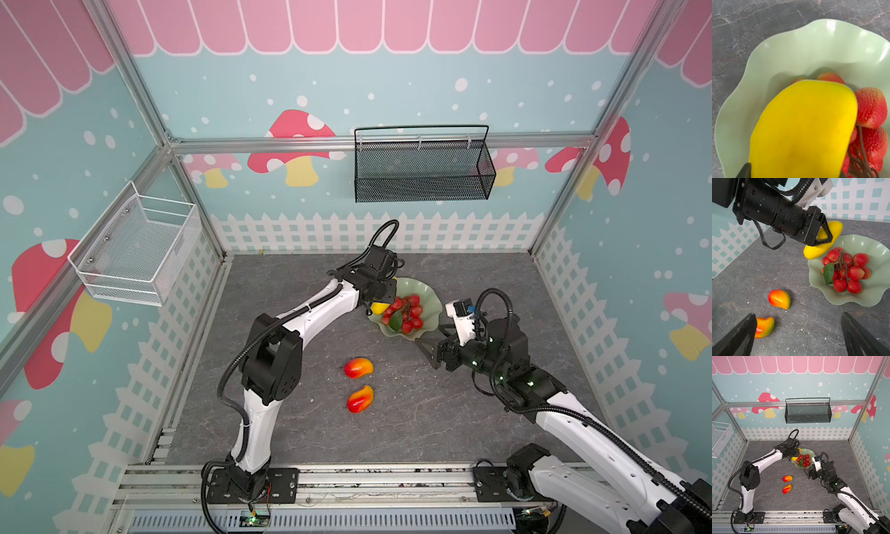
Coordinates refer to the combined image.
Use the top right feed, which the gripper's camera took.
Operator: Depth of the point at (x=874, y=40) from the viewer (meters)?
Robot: 0.202 m from the camera.
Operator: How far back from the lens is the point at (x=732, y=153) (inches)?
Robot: I'd estimate 5.9 in.
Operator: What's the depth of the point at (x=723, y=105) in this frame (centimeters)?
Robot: Depth: 15.0 cm.
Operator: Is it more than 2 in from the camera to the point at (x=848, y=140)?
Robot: yes
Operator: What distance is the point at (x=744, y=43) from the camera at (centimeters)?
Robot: About 22.0 cm.
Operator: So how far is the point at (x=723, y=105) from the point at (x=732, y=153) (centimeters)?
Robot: approx 3.9 cm
